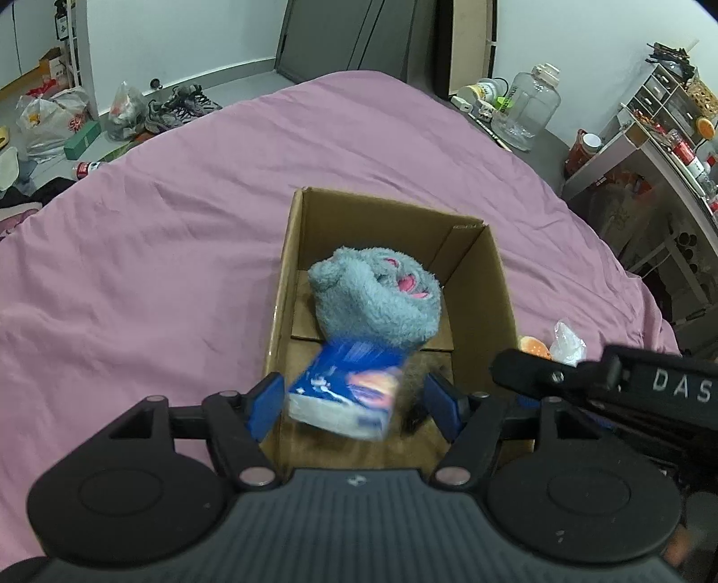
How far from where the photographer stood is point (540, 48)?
2.234 ft

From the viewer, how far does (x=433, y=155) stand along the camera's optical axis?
1.497 ft

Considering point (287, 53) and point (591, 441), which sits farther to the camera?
point (287, 53)

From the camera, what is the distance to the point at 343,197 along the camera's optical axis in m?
0.237

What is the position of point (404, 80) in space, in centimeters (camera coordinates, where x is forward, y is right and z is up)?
(64.3, 11.3, 50.5)

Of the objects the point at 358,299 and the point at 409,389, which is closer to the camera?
the point at 358,299

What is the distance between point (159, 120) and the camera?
2.914 ft

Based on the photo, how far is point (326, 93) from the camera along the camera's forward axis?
477mm

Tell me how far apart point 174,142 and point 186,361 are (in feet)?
0.948

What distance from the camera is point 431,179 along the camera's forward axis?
429 mm

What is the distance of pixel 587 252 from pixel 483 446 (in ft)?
1.736

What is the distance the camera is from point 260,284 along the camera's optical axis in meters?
0.288

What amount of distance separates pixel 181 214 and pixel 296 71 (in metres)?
1.433

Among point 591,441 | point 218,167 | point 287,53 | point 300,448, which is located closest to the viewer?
point 591,441

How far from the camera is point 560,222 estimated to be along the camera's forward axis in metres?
0.464

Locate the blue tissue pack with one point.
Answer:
[345,395]

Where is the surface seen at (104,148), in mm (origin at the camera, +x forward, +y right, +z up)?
(859, -909, 550)

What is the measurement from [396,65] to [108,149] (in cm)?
110.5
